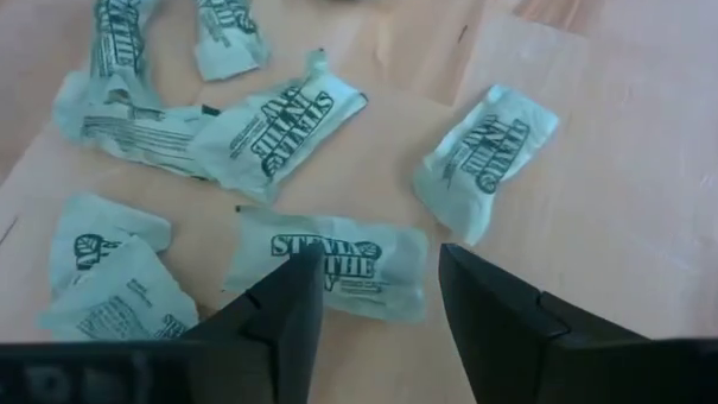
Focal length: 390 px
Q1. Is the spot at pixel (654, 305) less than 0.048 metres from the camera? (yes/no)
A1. No.

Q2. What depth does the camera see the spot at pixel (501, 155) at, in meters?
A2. 0.125 metres.

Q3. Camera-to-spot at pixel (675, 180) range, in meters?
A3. 0.131 metres.

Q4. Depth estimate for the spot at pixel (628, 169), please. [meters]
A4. 0.132 metres.

